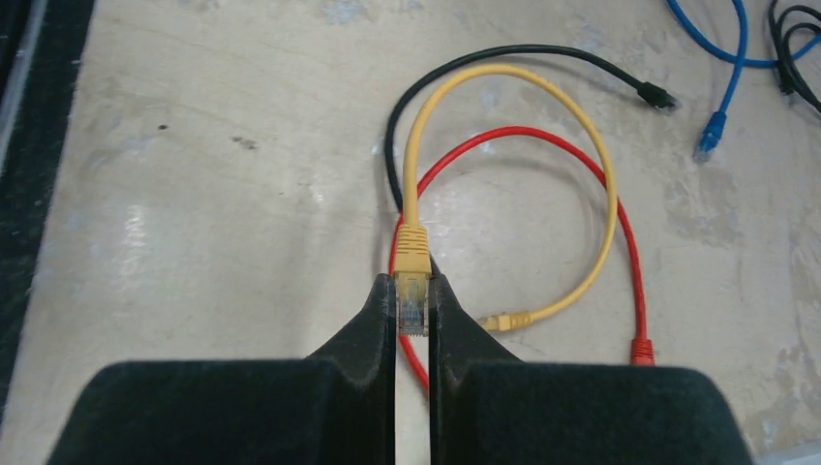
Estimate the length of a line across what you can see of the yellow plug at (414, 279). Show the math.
Real size ≈ 1.1 cm
Edge pixels: (394, 279), (428, 279)
Apparent size = 428 - 394 = 34 px
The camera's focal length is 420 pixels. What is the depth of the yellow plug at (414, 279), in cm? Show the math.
Depth = focal length × real size / apparent size = 420 × 1.1 / 34 = 13.6 cm
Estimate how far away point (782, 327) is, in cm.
33.2
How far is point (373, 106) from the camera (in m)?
0.285
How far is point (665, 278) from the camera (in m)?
0.313
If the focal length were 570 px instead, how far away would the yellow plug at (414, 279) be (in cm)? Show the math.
Depth = focal length × real size / apparent size = 570 × 1.1 / 34 = 18.4 cm
